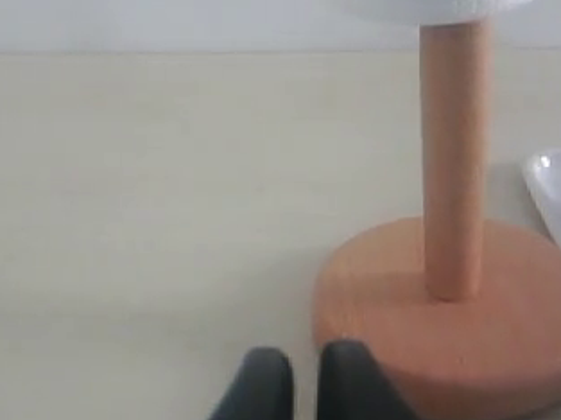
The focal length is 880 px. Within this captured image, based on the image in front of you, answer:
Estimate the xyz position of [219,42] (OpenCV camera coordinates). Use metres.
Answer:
(-0.046, -0.127, 0.671)

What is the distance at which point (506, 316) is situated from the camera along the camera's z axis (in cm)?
38.4

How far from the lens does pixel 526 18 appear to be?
2.221 feet

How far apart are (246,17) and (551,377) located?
396 millimetres

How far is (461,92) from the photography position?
1.052ft

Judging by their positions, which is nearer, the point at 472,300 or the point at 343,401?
the point at 343,401

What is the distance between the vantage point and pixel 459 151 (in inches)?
13.22

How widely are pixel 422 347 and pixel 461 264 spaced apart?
3.8 centimetres

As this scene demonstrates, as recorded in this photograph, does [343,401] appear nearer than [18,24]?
Yes

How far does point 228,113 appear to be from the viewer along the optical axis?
590 millimetres

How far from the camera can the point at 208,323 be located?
411 millimetres

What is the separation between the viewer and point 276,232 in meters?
0.475

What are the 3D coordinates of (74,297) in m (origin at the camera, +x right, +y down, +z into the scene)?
(-0.099, 0.042, 0.427)

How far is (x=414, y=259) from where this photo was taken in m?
0.417

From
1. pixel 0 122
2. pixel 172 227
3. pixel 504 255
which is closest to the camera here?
pixel 504 255

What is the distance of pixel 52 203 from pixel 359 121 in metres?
0.208

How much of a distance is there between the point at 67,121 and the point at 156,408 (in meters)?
0.269

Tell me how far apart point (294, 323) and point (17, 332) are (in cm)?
12.6

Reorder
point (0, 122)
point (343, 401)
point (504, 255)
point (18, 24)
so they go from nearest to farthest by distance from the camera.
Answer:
1. point (343, 401)
2. point (504, 255)
3. point (0, 122)
4. point (18, 24)

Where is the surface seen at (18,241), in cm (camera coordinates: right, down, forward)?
(-13.6, 1.6, 46.5)

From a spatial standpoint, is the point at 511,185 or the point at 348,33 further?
the point at 348,33

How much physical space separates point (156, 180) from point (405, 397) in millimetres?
226

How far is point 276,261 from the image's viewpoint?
0.453 metres
